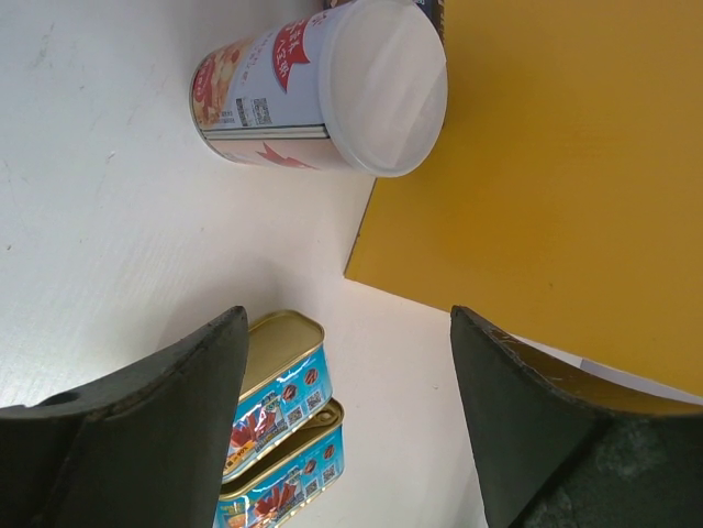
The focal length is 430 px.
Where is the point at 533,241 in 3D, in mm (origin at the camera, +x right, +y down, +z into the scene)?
(99, -13, 235)

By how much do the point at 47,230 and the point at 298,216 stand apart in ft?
0.464

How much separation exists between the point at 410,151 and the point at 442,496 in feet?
1.559

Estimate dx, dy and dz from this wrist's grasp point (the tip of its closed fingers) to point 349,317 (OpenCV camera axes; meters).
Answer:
(-0.002, 0.024, 0.195)

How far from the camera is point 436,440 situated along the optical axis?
47.7 cm

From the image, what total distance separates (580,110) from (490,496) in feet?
0.691

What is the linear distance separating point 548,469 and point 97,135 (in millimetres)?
225

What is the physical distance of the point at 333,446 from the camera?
0.285 meters

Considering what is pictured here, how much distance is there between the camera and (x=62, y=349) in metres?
0.210

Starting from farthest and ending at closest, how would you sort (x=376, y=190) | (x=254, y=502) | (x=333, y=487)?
(x=333, y=487) → (x=376, y=190) → (x=254, y=502)

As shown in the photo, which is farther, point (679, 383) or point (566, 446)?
point (679, 383)

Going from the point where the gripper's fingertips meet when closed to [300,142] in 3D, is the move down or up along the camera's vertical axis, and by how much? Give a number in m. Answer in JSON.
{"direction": "up", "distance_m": 0.068}

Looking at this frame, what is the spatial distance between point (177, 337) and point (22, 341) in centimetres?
7.3

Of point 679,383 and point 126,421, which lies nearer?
point 126,421

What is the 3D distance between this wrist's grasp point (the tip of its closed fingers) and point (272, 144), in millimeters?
88

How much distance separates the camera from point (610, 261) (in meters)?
0.206

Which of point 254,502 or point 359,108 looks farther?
point 254,502

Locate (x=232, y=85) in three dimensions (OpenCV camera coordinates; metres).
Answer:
(-0.055, -0.081, 0.191)

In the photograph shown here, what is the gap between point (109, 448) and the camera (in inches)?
2.53

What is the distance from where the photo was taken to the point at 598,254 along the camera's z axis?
0.211 meters

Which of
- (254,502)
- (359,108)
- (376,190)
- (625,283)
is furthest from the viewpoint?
(376,190)

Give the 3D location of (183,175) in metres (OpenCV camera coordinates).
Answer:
(-0.094, -0.049, 0.234)

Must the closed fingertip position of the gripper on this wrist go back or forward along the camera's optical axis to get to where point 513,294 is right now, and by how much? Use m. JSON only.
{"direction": "forward", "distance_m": 0.086}

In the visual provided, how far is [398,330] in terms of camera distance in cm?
39.0

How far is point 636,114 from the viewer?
0.214 meters

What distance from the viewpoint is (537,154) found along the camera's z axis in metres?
0.246

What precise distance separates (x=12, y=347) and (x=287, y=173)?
0.172 metres
